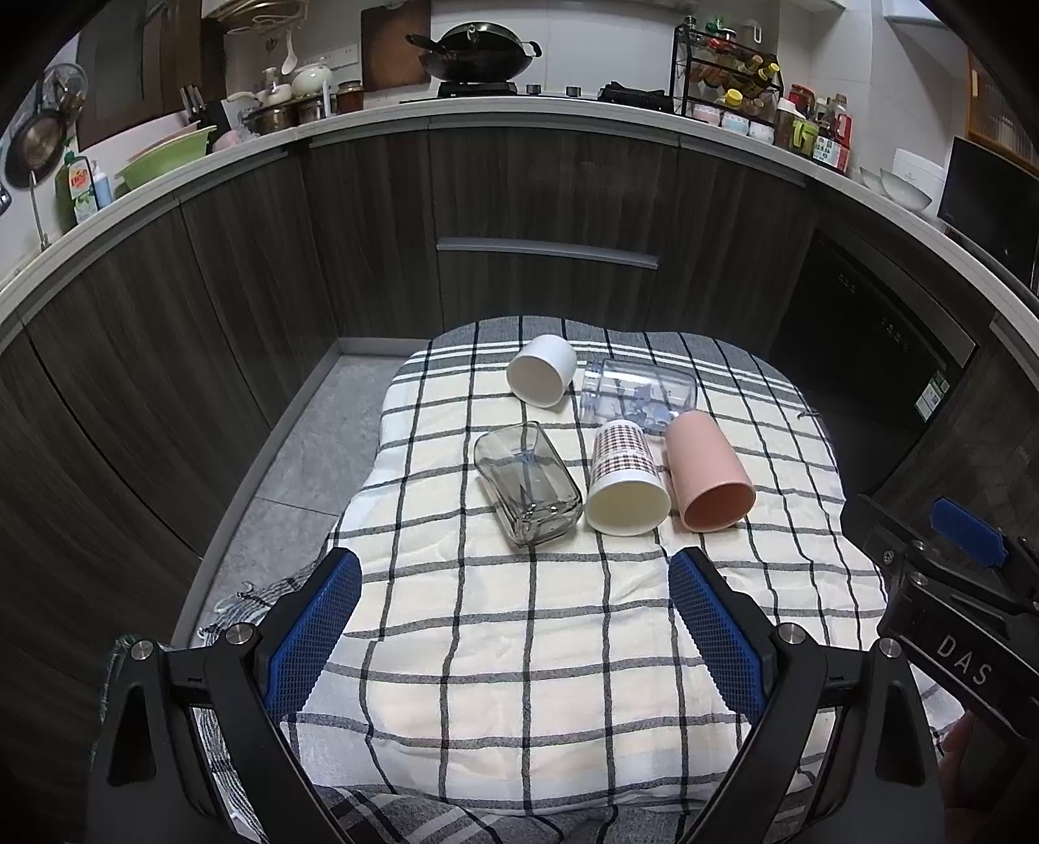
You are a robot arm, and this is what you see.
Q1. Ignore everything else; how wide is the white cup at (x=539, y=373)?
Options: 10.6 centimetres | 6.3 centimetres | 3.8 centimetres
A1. 6.3 centimetres

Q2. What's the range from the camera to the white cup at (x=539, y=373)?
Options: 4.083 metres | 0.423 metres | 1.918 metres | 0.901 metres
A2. 0.423 metres

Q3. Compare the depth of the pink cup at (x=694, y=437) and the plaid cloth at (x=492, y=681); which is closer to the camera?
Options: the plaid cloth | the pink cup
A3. the plaid cloth

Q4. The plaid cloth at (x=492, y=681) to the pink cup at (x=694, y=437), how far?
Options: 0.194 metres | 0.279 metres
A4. 0.279 metres

